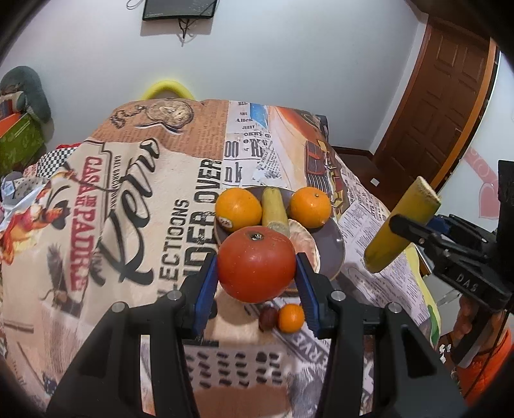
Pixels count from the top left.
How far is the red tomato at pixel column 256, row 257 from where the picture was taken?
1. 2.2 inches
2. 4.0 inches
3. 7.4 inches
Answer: 2.
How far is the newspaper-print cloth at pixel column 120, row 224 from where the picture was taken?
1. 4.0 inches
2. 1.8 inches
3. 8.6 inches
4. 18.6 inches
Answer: 3.
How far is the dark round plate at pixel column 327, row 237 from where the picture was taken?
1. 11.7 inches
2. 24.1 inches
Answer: 1.
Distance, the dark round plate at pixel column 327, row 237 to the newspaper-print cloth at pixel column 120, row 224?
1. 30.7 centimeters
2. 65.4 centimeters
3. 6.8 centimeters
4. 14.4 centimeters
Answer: 1.
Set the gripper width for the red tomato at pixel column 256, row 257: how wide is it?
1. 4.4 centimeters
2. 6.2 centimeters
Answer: 1.
